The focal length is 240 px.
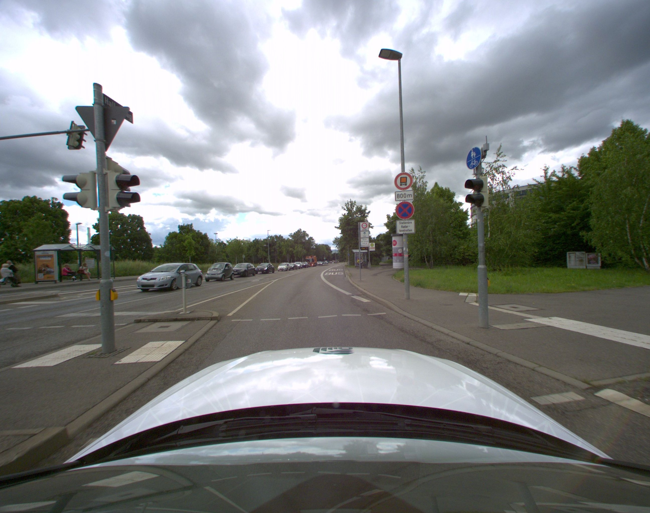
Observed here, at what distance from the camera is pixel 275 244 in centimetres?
5047

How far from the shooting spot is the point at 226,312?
7468 millimetres

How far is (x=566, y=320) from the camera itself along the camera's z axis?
17.9 ft

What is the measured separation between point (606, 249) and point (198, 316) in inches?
816

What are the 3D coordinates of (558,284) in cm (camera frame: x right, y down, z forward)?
(954, 120, 1015)

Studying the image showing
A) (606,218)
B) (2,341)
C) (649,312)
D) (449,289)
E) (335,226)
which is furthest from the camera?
(335,226)

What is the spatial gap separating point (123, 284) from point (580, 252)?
3754cm

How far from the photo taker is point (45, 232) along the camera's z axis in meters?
22.7

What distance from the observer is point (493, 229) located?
52.9 ft

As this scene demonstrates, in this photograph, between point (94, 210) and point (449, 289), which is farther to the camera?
point (449, 289)

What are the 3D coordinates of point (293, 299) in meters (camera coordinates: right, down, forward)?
(-1.43, 1.74, 9.72)

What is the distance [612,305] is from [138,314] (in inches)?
541

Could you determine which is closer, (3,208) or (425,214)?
(425,214)

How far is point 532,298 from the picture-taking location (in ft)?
27.0

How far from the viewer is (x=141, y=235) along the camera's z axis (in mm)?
36377

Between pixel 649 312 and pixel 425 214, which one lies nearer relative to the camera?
pixel 649 312

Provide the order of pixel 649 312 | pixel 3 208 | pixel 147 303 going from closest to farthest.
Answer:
pixel 649 312 < pixel 147 303 < pixel 3 208

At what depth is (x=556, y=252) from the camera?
22.4m

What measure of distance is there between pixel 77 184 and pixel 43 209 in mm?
38144

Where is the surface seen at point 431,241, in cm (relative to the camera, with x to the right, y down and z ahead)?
(984, -132, 2348)

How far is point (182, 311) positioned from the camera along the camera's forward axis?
778cm

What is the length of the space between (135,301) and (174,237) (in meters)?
40.8

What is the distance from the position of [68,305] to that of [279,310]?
8571 millimetres
